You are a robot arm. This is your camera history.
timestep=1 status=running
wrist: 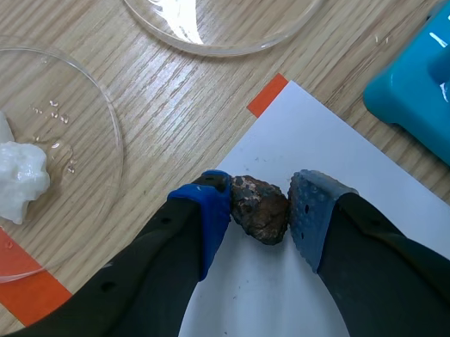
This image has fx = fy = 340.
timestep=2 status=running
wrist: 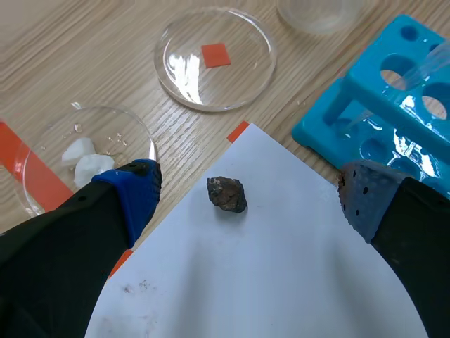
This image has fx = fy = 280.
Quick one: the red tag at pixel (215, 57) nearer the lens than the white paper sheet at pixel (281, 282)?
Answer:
no
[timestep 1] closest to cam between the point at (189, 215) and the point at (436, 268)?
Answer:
the point at (436, 268)
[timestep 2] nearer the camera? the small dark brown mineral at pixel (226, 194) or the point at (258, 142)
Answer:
the small dark brown mineral at pixel (226, 194)
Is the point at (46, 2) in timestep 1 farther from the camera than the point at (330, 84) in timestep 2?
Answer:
no
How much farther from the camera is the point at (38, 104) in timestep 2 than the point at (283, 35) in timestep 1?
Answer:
0.065 m
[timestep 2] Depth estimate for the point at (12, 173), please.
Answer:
0.187 m
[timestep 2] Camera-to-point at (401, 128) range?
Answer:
0.123 m
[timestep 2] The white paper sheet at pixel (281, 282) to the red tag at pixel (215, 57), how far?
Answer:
0.168 m
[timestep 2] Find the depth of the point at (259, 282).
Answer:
0.166 m
